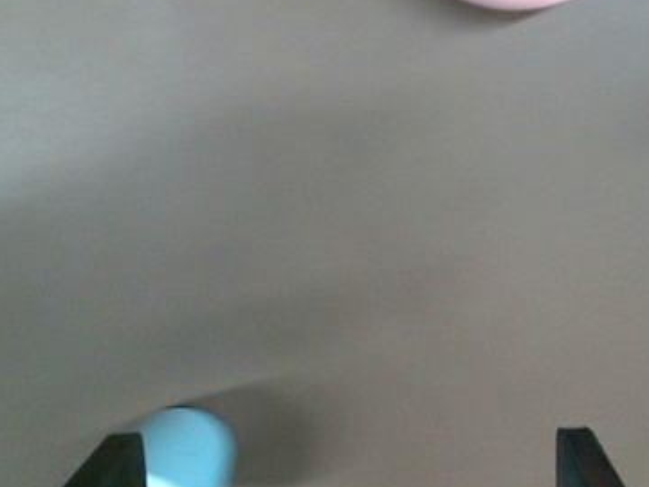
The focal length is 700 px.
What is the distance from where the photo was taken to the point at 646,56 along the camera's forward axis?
0.351m

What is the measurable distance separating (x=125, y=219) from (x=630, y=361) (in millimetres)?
311

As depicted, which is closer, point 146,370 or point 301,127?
point 301,127

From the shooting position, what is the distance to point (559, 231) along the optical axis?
15.27 inches

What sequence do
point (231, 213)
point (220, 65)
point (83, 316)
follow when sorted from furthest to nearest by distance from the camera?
point (83, 316)
point (231, 213)
point (220, 65)

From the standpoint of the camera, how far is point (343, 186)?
39.9 cm

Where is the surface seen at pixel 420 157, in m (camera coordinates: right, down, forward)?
(0.054, -0.048, 0.387)

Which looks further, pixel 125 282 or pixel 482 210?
pixel 125 282

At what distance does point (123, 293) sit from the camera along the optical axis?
44.1 centimetres

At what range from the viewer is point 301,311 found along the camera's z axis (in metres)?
0.427

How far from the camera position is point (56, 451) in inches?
19.00

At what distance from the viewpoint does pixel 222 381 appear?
45.0cm

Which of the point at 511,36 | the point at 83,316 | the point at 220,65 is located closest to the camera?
the point at 511,36

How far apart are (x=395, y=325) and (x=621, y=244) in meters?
0.140

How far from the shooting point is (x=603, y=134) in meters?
0.367

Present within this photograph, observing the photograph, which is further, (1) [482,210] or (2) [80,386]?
(2) [80,386]

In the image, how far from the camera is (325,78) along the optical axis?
38.1 centimetres

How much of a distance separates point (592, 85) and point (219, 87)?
20.6 cm

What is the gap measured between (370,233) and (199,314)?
117 millimetres

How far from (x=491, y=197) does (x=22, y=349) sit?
0.305m

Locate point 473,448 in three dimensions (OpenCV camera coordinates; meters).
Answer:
(0.093, 0.127, 0.439)

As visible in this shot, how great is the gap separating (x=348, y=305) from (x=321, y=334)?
0.083 feet

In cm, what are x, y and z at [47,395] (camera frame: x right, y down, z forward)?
(-17.4, 9.5, 47.1)
